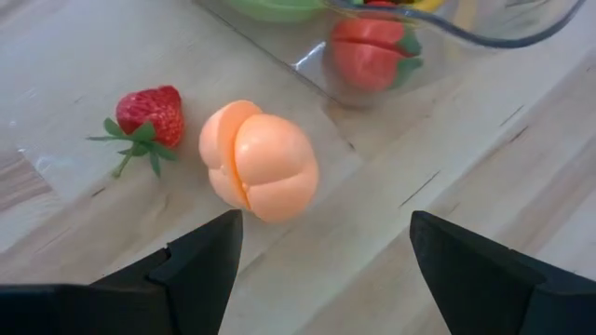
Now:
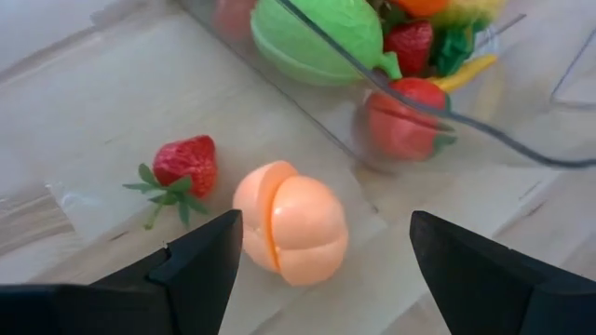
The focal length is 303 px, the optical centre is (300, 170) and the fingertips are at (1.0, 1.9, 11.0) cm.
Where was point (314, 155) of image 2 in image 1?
[283, 97]
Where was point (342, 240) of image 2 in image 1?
[311, 172]
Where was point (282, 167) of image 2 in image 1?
[244, 106]
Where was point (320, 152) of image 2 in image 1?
[289, 93]
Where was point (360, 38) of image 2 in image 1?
out of view
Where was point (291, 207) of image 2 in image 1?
[255, 143]
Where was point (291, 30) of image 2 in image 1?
out of view
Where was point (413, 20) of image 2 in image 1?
out of view
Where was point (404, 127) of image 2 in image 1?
[366, 52]
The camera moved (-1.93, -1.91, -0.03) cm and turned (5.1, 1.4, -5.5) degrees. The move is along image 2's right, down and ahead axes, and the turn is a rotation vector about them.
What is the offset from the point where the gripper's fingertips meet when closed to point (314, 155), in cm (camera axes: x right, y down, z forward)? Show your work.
In image 1: (283, 97)
Lens distortion: small
With the camera's turn undone = (283, 97) rotated by (-5.1, -1.4, 5.5) degrees = (282, 123)
Disparity in x = 282 - 314 = -32 px
Pixels from centre = 282 - 300 = -18 px
Depth = (focal length * move right - pixels from centre * move ahead) / disparity = (303 * (-1.93) - (-18) * (-0.03)) / (-32) = (-584.79 - 0.54) / (-32) = -585.33 / (-32) = 18.3 cm
Right of the camera = (x - centre x) * depth / focal length = (314 - 300) * 18.3 / 303 = 0.8 cm
Down from the camera = (y - centre y) * depth / focal length = (155 - 170) * 18.3 / 303 = -0.9 cm
From the fingertips = (right, down, depth) - fingertips = (0.8, -0.9, 18.3) - (1.0, 1.9, 11.0) = (-0.2, -2.8, 7.3) cm
Would the fingertips close on that exact spot? no
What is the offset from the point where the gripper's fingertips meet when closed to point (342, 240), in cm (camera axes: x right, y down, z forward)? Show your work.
In image 1: (311, 172)
Lens distortion: small
With the camera's turn undone = (311, 172) rotated by (-5.1, -1.4, 5.5) degrees = (302, 200)
Disparity in x = 302 - 342 = -40 px
Pixels from centre = 302 - 300 = 2 px
Depth = (focal length * move right - pixels from centre * move ahead) / disparity = (303 * (-1.93) - 2 * (-0.03)) / (-40) = (-584.79 - (-0.06)) / (-40) = -584.73 / (-40) = 14.6 cm
Right of the camera = (x - centre x) * depth / focal length = (342 - 300) * 14.6 / 303 = 2.0 cm
Down from the camera = (y - centre y) * depth / focal length = (240 - 170) * 14.6 / 303 = 3.4 cm
From the fingertips = (right, down, depth) - fingertips = (2.0, 3.4, 14.6) - (1.0, 1.9, 11.0) = (1.0, 1.5, 3.6) cm
Would the fingertips close on that exact spot? no
